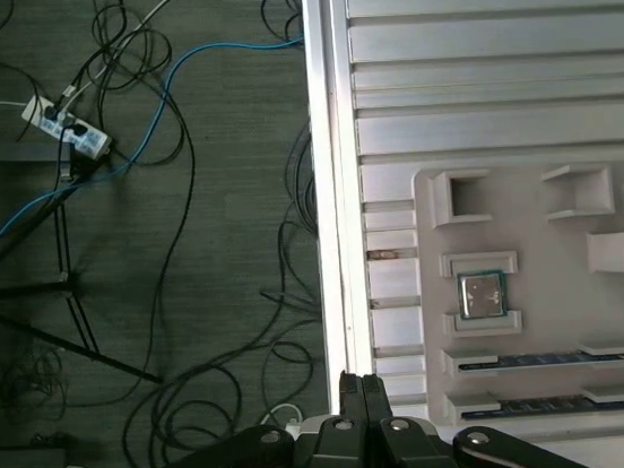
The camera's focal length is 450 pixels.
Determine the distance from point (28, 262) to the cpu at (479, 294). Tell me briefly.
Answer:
Best guess: 125.2cm.
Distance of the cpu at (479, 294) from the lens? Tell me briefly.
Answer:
About 34.5cm from the camera.
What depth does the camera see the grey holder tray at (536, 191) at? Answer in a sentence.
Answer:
It's roughly 36.0cm from the lens.
